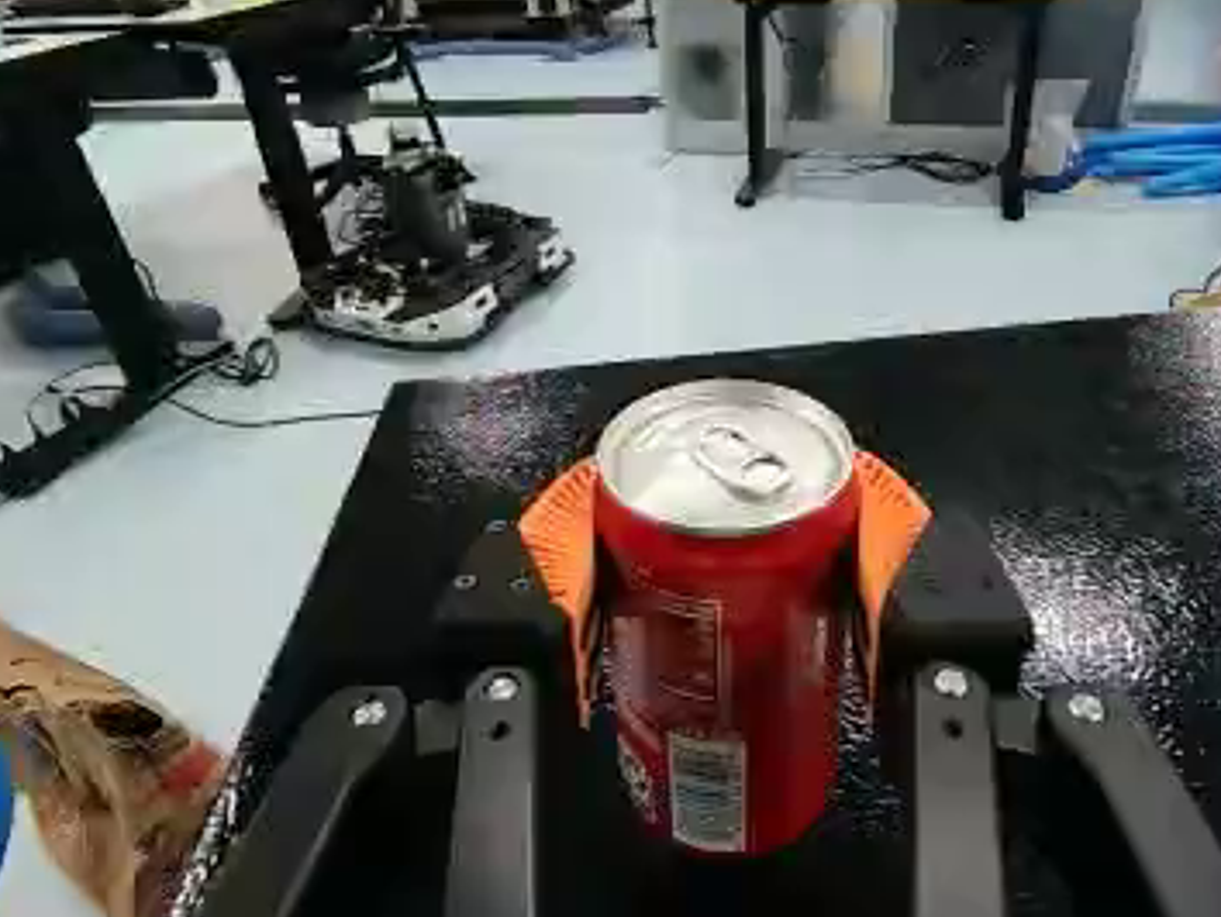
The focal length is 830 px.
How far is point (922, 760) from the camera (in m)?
0.12
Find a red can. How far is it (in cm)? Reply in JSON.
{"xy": [729, 629], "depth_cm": 16.4}
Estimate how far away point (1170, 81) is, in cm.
289.6
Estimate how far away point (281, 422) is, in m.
1.82
